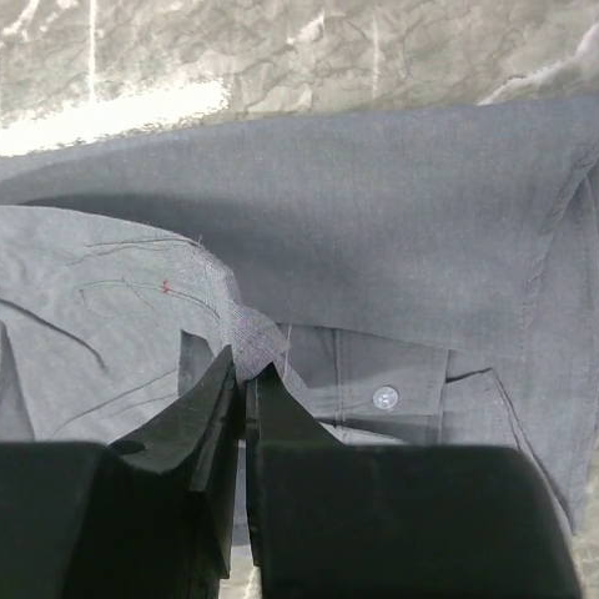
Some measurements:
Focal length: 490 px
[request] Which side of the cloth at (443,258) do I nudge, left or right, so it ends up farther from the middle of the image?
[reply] Left.
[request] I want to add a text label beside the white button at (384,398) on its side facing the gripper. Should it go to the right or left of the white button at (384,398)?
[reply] Left.
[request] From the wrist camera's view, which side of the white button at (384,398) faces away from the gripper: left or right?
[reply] Right.
